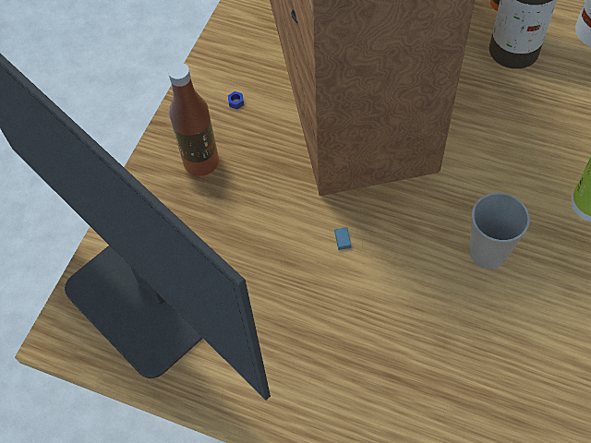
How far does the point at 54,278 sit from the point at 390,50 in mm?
1515

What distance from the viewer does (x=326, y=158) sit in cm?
124.7

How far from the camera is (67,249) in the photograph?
2342mm

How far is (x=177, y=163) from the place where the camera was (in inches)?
54.30

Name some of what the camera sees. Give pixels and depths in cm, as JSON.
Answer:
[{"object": "block", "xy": [343, 238], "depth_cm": 128.5}, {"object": "bottle", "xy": [191, 124], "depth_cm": 124.4}]

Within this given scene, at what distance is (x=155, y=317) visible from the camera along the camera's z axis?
4.046 ft

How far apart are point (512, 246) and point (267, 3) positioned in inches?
26.67

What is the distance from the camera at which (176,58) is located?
8.768 ft

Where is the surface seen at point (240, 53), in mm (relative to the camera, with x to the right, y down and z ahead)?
(-99, -303, 1492)

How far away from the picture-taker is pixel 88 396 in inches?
83.77

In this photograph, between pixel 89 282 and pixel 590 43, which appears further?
pixel 590 43

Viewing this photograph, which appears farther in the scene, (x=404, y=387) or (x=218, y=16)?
(x=218, y=16)

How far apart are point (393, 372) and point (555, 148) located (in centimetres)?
47.7

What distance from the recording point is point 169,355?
1.202 meters

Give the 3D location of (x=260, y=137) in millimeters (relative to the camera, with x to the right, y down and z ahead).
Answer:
(-58, -143, 1399)

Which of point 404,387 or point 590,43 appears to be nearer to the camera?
point 404,387

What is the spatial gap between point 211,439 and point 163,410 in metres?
0.929

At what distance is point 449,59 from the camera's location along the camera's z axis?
1.102 m
